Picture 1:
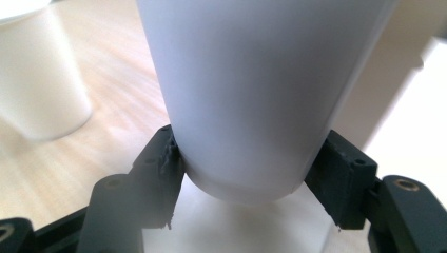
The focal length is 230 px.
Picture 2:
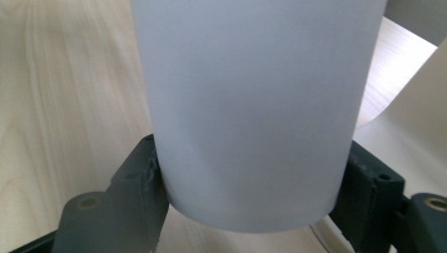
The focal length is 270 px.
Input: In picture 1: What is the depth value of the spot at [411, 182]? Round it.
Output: 6 centimeters from the camera.
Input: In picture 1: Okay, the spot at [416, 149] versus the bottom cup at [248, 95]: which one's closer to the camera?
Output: It looks like the bottom cup at [248, 95] is nearer.
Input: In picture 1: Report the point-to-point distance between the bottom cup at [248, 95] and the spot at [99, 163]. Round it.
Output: Close to 15 centimeters.
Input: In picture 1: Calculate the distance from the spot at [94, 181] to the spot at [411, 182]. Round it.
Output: 17 centimeters
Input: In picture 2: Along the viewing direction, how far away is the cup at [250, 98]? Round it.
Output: About 5 centimeters.
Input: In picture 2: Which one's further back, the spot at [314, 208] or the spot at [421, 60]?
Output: The spot at [421, 60] is the more distant one.
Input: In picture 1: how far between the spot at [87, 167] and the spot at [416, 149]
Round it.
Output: Roughly 23 centimeters.
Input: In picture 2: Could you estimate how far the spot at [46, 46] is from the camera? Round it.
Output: I'd say 21 centimeters.
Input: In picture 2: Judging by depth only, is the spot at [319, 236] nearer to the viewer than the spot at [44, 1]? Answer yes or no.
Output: yes
